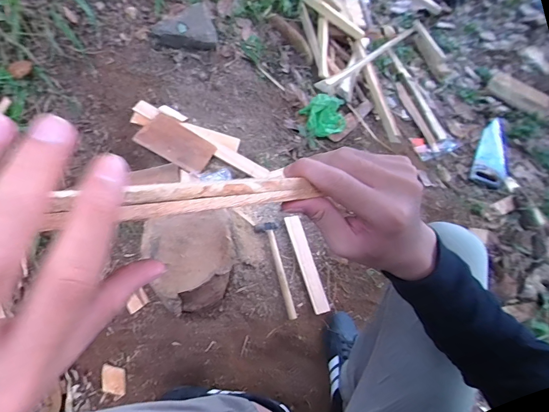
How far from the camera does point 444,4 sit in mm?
2313

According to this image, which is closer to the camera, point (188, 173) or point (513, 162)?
point (188, 173)

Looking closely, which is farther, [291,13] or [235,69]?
[291,13]

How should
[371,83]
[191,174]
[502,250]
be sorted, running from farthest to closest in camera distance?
[371,83], [502,250], [191,174]

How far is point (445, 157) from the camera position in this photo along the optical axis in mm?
1473

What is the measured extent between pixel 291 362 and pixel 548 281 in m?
0.939

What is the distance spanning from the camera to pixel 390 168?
24.4 centimetres

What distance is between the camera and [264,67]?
117.9 cm

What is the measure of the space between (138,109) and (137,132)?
0.244ft

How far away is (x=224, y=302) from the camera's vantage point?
76.8cm

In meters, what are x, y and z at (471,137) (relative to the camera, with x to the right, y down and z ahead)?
(0.959, -0.333, 1.632)

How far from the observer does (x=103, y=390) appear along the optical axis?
760mm

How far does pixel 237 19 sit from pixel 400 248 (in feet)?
3.694

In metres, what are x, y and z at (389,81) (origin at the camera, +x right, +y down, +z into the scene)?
(0.555, -0.602, 1.624)

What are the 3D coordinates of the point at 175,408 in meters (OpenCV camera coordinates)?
(-0.151, 0.308, 0.511)

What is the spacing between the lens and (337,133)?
1212 millimetres

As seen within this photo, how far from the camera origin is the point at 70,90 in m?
0.898

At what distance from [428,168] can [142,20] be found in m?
1.157

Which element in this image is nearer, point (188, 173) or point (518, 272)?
point (188, 173)

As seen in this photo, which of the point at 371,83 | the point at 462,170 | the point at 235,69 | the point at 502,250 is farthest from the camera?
the point at 462,170

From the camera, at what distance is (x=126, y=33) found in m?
0.963

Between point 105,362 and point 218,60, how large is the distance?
2.853 ft

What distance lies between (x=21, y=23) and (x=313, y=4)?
3.138 feet
